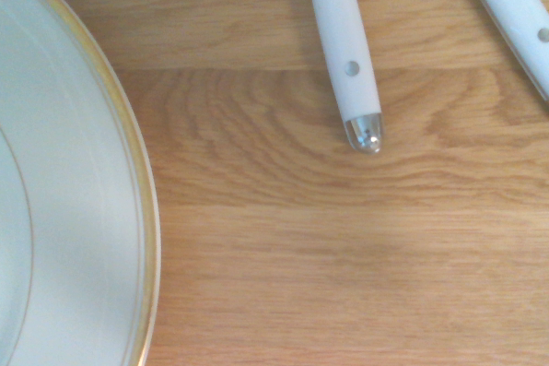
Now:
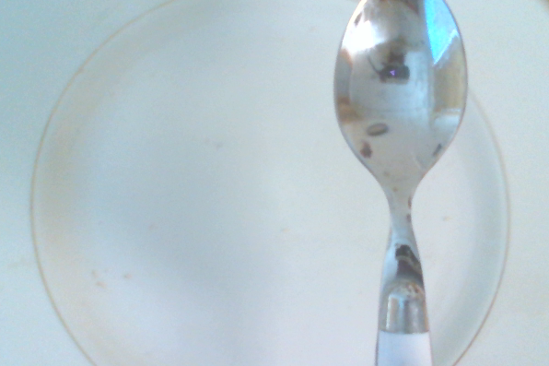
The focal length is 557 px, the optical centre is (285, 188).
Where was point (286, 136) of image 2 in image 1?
out of view
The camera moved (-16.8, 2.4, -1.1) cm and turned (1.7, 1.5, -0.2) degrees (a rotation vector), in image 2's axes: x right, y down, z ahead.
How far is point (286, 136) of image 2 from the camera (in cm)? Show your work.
In image 1: out of view, so can't triangulate
Depth by eye ≈ 22.0 cm
